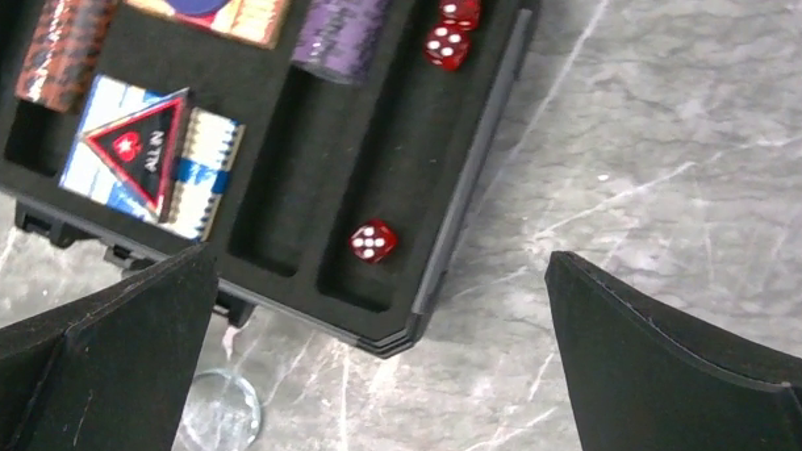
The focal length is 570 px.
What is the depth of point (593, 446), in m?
0.115
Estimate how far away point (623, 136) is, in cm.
31.4
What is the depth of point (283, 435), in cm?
35.9
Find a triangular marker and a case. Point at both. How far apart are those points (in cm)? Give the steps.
Triangular marker: at (137, 142), depth ≈ 29.4 cm
Case: at (356, 153), depth ≈ 28.5 cm
Offset in the image plane ≈ 11.4 cm
Depth offset = 29.4 - 28.5 = 0.9 cm
Straight-line distance = √(offset in the image plane² + depth offset²) = √(11.4² + 0.9²) = 11.4 cm
